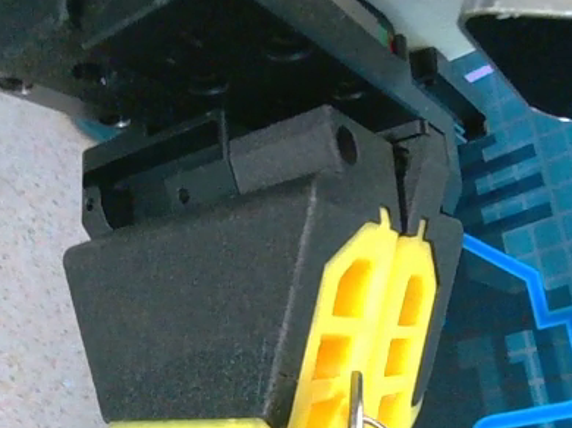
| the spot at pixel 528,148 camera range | 29in. |
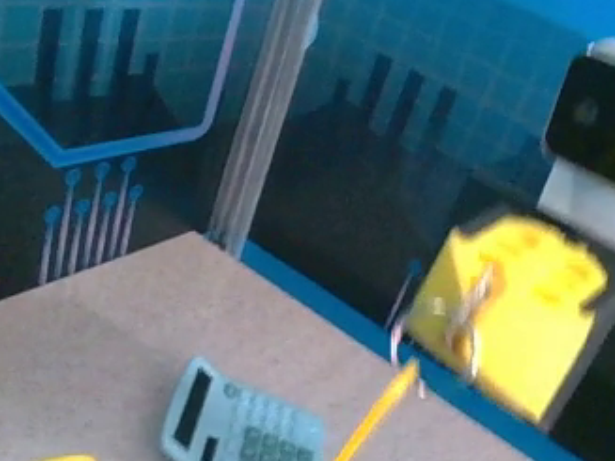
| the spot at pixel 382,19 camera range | 32in. |
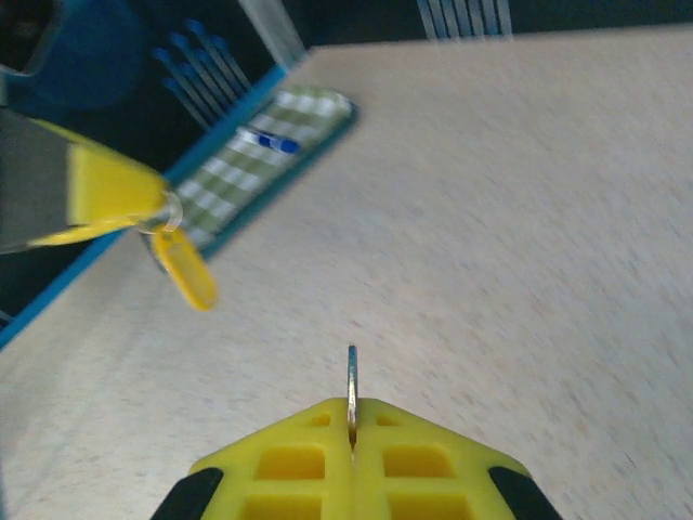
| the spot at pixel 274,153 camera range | 22in. |
